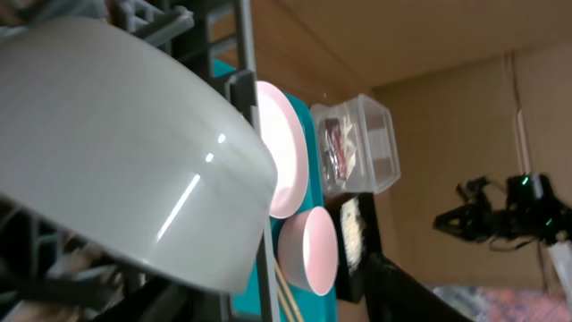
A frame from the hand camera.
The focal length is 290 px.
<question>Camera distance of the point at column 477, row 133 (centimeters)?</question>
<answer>102.8 centimeters from the camera.</answer>
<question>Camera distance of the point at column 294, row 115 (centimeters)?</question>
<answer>46.0 centimeters from the camera.</answer>
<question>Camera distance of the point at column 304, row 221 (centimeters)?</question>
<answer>38.4 centimeters from the camera.</answer>
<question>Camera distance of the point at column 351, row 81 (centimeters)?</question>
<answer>89.5 centimeters from the camera.</answer>
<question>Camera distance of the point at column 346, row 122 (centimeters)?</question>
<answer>54.8 centimeters from the camera.</answer>
